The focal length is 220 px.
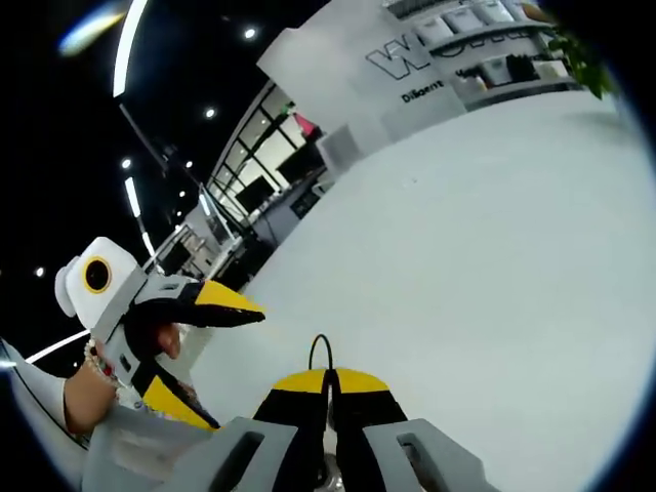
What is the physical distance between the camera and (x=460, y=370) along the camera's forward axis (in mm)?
126

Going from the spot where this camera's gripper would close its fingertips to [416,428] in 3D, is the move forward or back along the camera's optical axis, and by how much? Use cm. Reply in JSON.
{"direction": "back", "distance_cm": 7.7}

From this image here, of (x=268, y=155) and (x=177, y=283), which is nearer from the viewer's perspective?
(x=177, y=283)

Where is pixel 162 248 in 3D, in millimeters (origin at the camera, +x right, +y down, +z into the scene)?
(-4262, -342, 4279)

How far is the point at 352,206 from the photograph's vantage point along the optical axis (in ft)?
1.824

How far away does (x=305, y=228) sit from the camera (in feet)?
2.272

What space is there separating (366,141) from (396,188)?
6.773 ft

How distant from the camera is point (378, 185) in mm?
555

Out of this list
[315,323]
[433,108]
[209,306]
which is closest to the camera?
[209,306]

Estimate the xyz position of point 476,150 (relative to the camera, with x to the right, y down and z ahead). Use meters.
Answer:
(0.322, -0.248, 0.352)

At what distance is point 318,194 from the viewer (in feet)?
6.116

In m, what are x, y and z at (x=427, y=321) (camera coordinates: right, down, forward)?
(0.090, 0.055, 0.180)

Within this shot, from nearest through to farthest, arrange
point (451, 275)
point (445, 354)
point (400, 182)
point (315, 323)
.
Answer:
point (445, 354) < point (451, 275) < point (315, 323) < point (400, 182)

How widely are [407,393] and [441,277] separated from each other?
0.401 feet

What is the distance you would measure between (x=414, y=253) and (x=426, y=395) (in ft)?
0.582

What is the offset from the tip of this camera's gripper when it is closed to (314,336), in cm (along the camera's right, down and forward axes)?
(-2.5, 3.5, 14.3)

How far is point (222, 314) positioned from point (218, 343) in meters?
0.429

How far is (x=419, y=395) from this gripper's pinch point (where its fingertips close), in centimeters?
7.6

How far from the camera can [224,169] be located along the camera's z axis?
4.215 meters

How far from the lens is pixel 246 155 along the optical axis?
12.602 ft

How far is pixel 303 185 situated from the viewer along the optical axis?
2.182 metres

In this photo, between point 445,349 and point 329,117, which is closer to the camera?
point 445,349

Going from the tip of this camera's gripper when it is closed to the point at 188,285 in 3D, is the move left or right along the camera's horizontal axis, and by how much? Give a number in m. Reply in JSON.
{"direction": "left", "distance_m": 0.107}

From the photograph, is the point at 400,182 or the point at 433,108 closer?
the point at 400,182

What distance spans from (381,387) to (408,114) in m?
1.245

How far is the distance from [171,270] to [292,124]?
10.737 ft

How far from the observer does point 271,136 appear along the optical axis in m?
3.345
